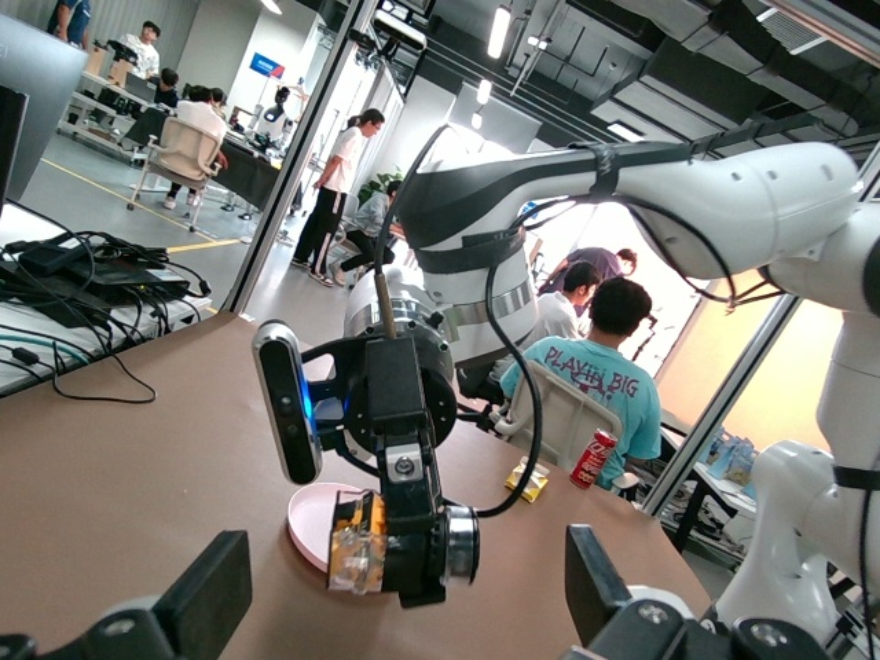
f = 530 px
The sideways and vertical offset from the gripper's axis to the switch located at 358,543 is 50 mm left and 99 mm down.
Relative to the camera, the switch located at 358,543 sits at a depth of 368 mm.
